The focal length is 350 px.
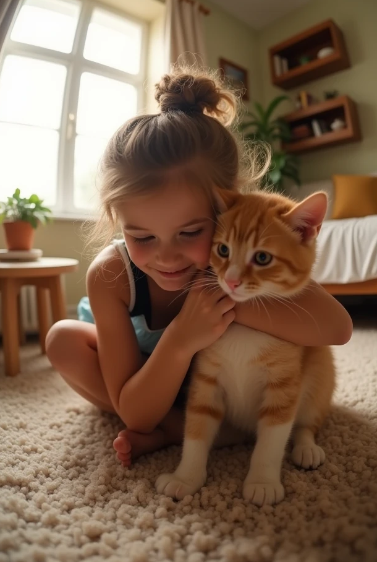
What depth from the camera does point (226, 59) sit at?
348 centimetres

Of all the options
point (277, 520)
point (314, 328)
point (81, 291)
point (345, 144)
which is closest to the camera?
point (277, 520)

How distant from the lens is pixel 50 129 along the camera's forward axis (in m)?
2.75

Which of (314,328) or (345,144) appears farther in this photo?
(345,144)

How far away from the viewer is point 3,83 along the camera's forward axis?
8.33 feet

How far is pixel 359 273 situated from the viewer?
2.03m

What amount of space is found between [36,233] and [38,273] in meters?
1.00

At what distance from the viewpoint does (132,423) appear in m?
0.82

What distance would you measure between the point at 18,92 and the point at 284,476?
3.04 meters

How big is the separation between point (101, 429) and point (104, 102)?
2.87 m

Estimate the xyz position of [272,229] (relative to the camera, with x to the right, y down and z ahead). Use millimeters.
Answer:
(172, -106, 710)

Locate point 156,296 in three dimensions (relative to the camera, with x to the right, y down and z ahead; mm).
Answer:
(-93, 45, 999)

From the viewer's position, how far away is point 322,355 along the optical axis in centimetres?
86

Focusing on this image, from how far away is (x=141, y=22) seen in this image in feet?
10.0

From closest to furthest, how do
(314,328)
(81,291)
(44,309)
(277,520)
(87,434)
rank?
1. (277,520)
2. (314,328)
3. (87,434)
4. (44,309)
5. (81,291)

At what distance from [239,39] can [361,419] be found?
3.97m

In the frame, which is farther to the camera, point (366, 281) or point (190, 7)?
point (190, 7)

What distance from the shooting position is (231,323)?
0.78m

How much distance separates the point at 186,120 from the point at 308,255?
419mm

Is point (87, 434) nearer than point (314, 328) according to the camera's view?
No

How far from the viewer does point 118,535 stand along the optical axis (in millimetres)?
563

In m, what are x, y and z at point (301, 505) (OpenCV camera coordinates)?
(0.20, 0.39, 0.60)

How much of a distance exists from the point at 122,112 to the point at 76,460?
3.02 meters
